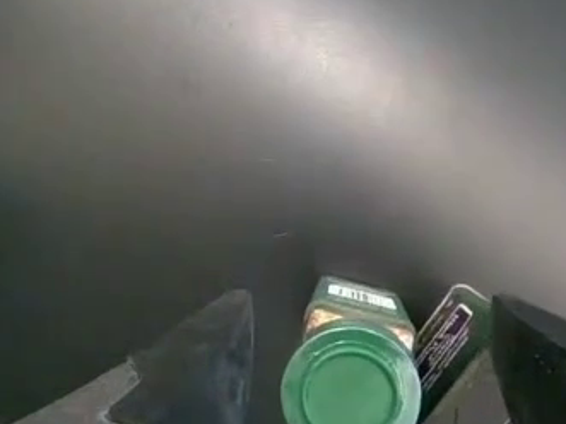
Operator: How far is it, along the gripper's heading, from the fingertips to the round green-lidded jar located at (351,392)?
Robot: 46 mm
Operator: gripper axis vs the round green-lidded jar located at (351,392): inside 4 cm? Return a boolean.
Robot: false
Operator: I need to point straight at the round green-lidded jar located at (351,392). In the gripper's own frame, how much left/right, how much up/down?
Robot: left 2 mm, then down 53 mm
